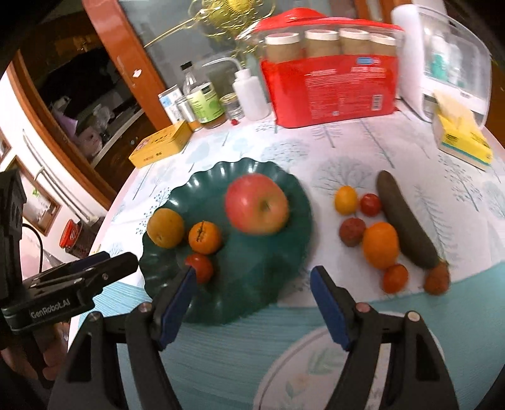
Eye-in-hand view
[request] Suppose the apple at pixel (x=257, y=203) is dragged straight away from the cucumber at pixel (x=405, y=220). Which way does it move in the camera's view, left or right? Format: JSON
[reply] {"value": "left"}
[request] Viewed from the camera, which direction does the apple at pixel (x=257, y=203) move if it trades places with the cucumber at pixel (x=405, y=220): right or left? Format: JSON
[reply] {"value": "right"}
